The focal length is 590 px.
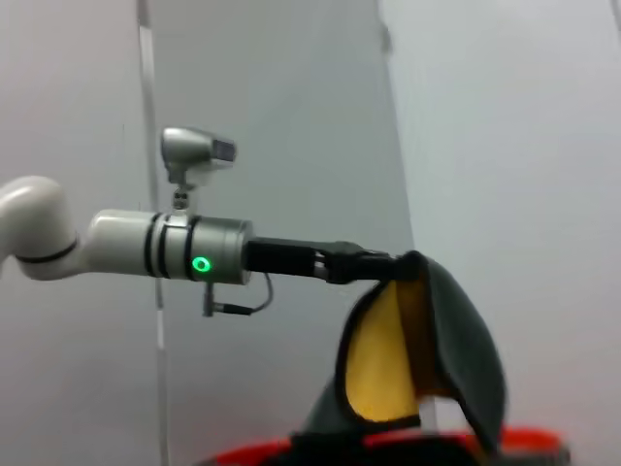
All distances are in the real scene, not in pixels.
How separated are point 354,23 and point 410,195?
0.966ft

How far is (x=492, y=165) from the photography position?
77.6cm

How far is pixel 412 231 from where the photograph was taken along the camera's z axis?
0.916m

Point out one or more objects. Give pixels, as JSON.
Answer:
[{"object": "towel", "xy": [382, 365]}]

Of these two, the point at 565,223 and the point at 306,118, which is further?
the point at 306,118

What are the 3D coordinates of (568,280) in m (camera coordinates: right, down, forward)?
(0.290, 0.052, 0.685)

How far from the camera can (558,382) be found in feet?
2.293

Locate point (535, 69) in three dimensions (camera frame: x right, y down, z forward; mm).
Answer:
(263, -199, 715)

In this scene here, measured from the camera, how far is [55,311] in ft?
2.347

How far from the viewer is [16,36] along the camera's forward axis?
29.49 inches

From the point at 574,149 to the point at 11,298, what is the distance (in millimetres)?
679

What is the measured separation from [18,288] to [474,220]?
587mm

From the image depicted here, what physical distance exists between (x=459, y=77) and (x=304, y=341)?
426 mm

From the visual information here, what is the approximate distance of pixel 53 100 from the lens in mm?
764

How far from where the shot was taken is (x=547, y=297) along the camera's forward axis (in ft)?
2.326

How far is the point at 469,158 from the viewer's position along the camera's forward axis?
0.810m

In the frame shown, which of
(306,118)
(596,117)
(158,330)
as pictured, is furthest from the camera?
(306,118)
